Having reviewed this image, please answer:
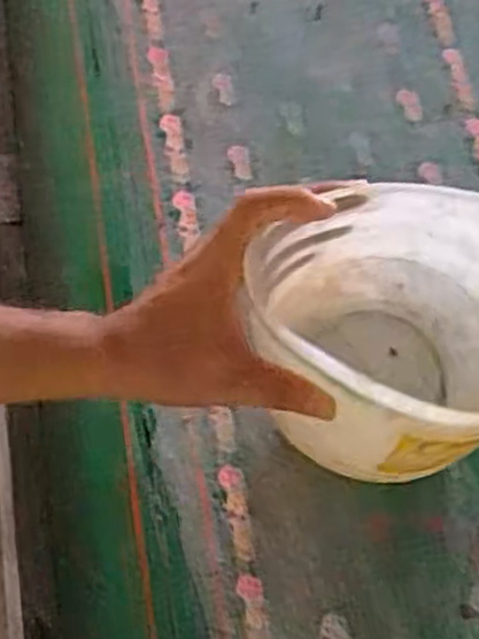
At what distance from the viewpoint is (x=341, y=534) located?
56.8cm

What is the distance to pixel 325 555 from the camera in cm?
56.1

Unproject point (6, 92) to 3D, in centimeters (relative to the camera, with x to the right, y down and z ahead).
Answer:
(-20.3, -19.6, 75.3)

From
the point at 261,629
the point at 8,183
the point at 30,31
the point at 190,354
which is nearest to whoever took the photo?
the point at 190,354

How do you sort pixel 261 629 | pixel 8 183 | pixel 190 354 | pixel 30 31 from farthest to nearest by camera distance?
pixel 30 31 > pixel 8 183 > pixel 261 629 > pixel 190 354

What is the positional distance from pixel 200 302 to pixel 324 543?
0.21 metres

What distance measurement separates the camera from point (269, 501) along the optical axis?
1.898ft

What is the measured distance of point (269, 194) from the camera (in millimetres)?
459

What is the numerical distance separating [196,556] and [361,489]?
4.84 inches

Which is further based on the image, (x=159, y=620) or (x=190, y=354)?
(x=159, y=620)

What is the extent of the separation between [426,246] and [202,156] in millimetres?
226

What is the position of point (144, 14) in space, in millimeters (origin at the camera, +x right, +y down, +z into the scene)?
(-84, -267, 769)

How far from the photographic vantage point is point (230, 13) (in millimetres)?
778

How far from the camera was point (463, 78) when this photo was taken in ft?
2.42

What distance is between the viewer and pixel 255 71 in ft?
2.43

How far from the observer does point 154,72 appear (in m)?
0.74

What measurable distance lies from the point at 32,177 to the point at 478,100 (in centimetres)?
37.9

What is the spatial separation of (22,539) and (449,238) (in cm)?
34.5

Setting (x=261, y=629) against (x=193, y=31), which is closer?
(x=261, y=629)

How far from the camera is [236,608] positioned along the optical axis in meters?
0.54

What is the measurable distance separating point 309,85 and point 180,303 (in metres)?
0.34

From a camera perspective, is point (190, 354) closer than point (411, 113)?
Yes

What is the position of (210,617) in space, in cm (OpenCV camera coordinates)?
(-1.9, 19.6, 54.1)
